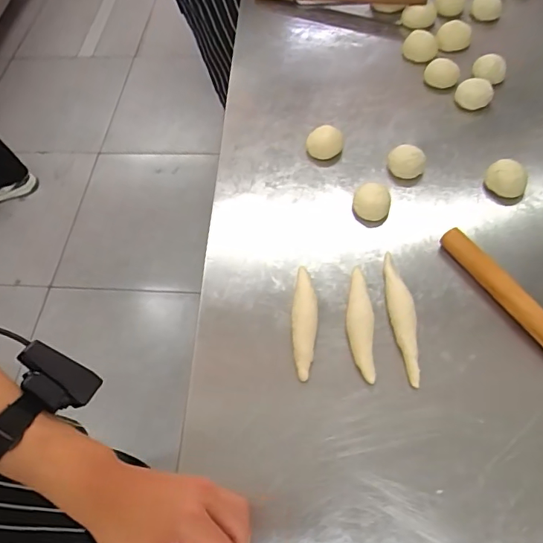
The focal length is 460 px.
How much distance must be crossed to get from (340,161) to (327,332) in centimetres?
26.6

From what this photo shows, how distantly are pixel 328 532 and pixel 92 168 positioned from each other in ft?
5.72

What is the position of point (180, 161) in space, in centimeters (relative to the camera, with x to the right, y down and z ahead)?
(-36.0, -43.3, 182.8)

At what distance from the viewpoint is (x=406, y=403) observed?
18.54 inches

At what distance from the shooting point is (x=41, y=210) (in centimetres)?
176.6

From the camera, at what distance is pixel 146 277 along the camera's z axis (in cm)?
159.6

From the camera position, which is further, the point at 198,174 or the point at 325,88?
the point at 198,174

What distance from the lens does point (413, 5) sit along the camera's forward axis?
78.0 cm

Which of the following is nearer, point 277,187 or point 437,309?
point 437,309

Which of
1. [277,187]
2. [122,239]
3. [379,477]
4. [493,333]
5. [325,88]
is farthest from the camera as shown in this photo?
[122,239]

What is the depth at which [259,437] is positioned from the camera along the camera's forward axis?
462 millimetres

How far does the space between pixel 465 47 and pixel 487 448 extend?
0.62 meters

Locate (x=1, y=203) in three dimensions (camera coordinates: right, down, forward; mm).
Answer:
(-1014, -256, 1740)

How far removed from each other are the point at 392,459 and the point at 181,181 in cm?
150.9

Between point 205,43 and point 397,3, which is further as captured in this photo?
point 205,43

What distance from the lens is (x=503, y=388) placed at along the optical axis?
1.558ft

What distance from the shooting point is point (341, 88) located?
2.400 feet

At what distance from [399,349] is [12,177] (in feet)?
5.23

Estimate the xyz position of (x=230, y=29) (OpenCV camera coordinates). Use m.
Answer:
(-0.115, -0.684, 1.309)

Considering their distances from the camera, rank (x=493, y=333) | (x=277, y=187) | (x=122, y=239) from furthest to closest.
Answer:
(x=122, y=239)
(x=277, y=187)
(x=493, y=333)

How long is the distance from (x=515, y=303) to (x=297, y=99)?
17.13 inches

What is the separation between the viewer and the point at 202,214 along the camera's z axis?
166.6 cm

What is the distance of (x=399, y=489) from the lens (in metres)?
0.43
